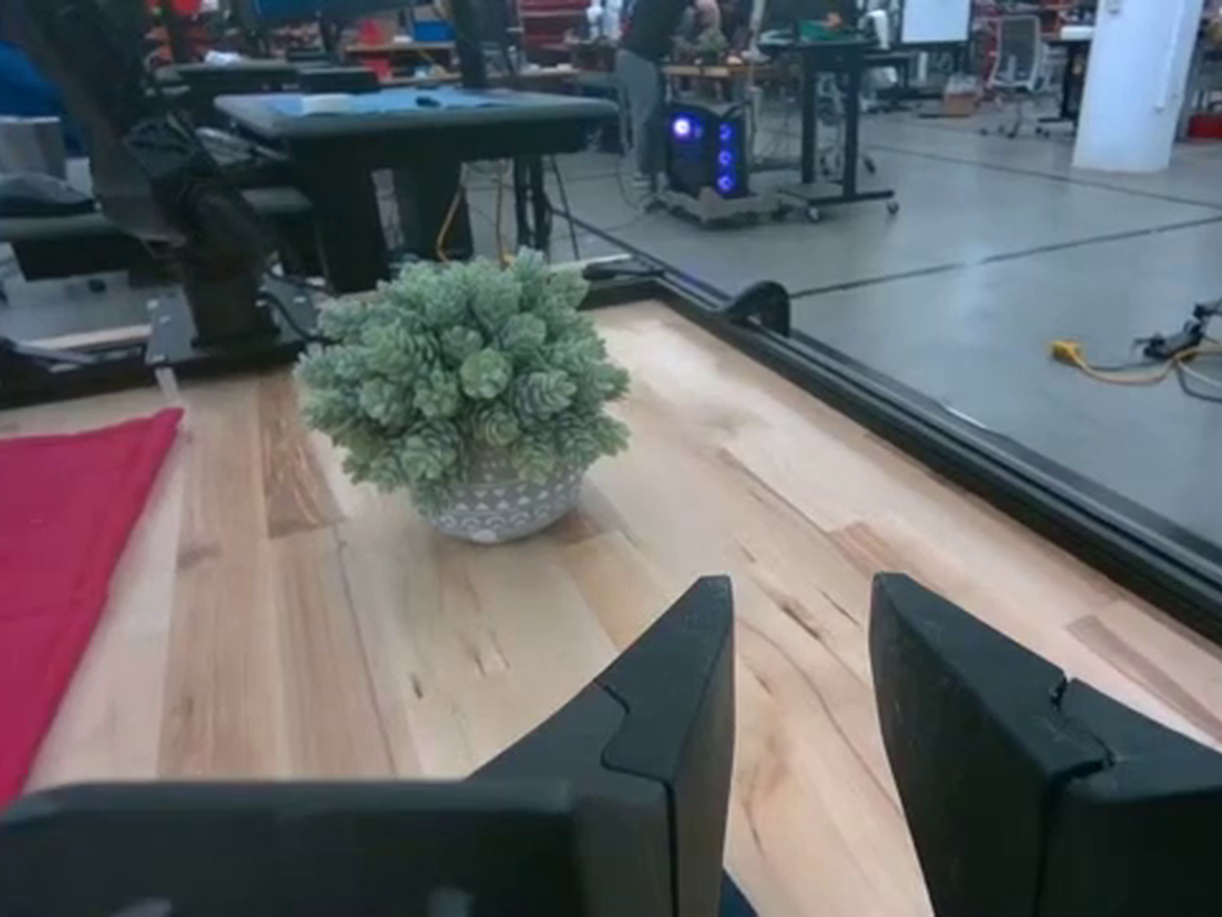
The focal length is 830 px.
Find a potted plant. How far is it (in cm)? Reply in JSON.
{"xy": [462, 380], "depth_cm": 35.3}
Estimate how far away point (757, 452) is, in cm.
52.2
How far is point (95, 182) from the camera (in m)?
0.57
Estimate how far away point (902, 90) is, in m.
5.77
